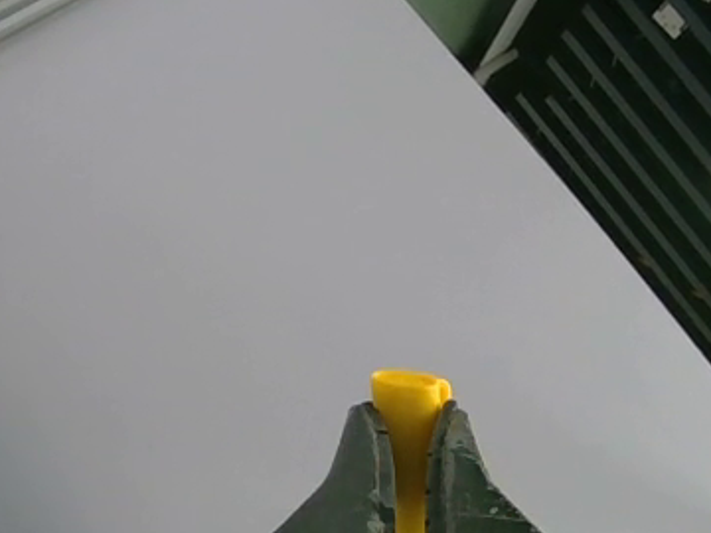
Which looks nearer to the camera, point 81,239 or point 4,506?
point 4,506

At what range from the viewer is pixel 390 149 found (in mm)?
937

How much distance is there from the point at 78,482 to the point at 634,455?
561 millimetres

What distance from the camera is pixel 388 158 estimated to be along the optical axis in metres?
0.935

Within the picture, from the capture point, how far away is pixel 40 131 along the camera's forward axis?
906 mm

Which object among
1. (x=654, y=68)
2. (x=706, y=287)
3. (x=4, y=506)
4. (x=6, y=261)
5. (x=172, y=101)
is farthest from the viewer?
(x=706, y=287)

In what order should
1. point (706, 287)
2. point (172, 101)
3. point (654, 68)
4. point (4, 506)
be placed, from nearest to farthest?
1. point (4, 506)
2. point (172, 101)
3. point (654, 68)
4. point (706, 287)

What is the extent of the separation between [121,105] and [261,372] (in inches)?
12.51

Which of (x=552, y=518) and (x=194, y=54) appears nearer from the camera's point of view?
(x=552, y=518)

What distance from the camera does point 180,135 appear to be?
0.919 meters

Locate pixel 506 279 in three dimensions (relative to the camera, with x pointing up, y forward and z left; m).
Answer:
(-0.015, 0.910, -0.164)

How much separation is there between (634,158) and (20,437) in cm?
226.8

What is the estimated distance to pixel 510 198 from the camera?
0.936 metres

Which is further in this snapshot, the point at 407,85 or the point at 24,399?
the point at 407,85

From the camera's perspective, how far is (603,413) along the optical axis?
88.2cm

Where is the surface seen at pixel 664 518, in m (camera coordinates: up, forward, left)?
(-0.264, 0.858, -0.324)

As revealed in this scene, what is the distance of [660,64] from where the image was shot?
91.85 inches

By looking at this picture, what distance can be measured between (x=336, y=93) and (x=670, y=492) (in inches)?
21.98

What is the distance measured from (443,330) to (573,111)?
210.2 centimetres

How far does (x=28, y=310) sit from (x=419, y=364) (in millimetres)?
391

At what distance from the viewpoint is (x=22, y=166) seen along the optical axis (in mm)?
894

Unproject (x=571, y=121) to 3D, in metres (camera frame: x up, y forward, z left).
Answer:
(0.483, 2.840, -0.728)

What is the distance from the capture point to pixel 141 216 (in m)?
0.893
